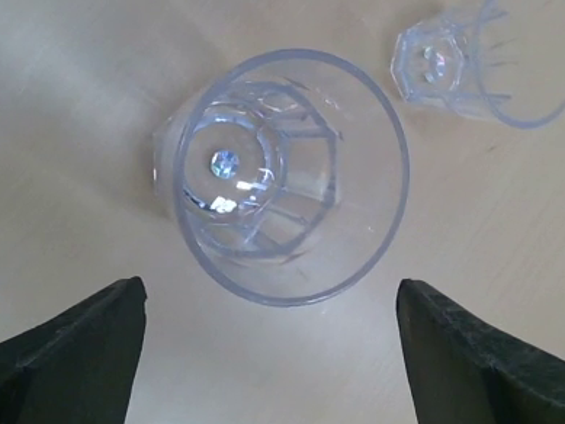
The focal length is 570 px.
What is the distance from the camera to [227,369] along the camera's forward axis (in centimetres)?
28.1

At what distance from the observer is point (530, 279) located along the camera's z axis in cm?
35.4

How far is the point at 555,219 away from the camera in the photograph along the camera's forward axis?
0.35m

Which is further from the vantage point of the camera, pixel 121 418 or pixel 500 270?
pixel 500 270

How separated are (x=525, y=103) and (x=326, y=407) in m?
0.20

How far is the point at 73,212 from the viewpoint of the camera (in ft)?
0.80

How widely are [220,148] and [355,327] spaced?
12.2 centimetres

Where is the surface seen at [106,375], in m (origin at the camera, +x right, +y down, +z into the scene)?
(-0.038, 0.035, 0.121)

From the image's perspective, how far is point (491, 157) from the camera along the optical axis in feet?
1.07

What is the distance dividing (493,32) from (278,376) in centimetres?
21.9

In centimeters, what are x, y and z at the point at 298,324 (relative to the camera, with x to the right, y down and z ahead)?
(0.8, 5.8, 29.3)

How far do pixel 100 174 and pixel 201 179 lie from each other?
4.4 centimetres

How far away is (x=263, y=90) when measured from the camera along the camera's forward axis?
0.868 feet

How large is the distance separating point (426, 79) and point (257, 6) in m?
0.09

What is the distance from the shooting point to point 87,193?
24.4 cm

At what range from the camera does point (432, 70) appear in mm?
292

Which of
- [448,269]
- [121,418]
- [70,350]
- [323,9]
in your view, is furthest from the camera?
[448,269]

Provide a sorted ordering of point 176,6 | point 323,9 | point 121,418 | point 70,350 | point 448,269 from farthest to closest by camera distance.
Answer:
point 448,269, point 323,9, point 176,6, point 121,418, point 70,350

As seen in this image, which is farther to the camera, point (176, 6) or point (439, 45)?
point (439, 45)

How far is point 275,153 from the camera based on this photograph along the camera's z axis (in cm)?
27.5

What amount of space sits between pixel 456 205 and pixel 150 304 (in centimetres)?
17.7

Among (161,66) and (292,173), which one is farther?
(292,173)

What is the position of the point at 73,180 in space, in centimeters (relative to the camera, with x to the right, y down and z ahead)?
(-8.8, -1.3, 24.1)
